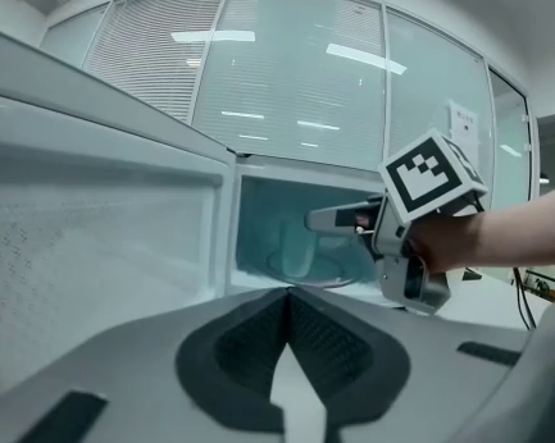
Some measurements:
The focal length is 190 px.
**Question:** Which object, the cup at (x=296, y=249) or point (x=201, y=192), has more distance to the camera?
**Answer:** the cup at (x=296, y=249)

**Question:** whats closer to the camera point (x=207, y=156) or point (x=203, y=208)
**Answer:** point (x=207, y=156)

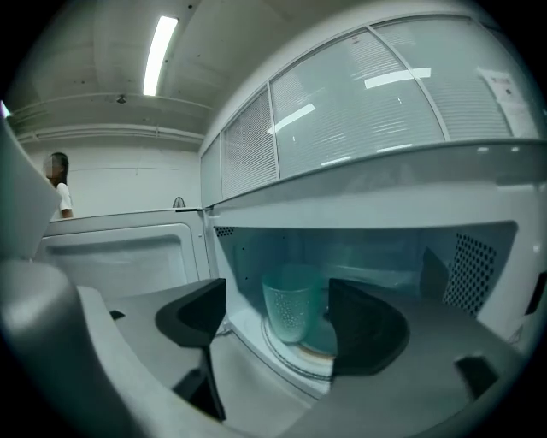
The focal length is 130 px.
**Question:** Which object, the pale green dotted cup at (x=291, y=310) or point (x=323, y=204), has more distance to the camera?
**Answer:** the pale green dotted cup at (x=291, y=310)

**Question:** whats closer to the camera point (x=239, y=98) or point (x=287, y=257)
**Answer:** point (x=287, y=257)

